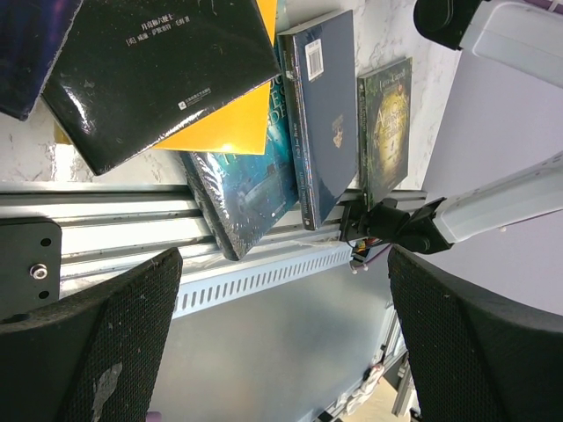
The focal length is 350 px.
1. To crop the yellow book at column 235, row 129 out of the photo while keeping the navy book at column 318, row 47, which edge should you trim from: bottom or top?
Bottom.
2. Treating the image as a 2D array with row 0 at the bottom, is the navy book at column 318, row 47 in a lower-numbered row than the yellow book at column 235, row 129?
No.
